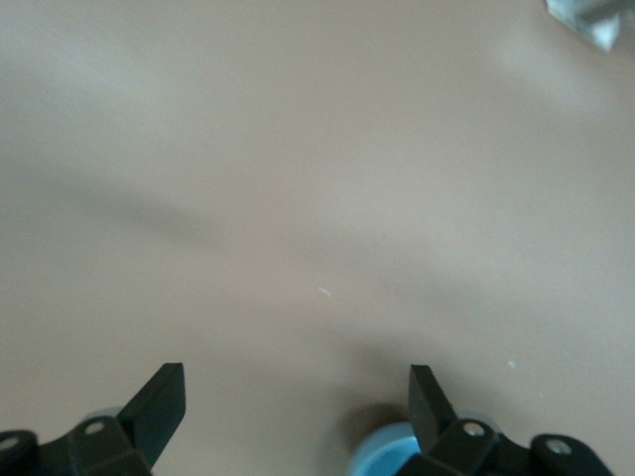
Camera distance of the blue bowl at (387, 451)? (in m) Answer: The camera is 0.374 metres from the blue bowl at (387, 451).
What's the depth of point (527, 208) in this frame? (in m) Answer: About 0.390 metres.
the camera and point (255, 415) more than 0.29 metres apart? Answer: yep
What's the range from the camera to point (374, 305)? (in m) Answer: 0.379 metres.
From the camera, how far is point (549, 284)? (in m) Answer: Roughly 0.409 metres.
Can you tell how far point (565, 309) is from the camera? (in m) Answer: It's about 0.418 metres away.
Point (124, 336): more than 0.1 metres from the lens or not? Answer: yep
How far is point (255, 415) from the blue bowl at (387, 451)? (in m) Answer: Around 0.134 metres.
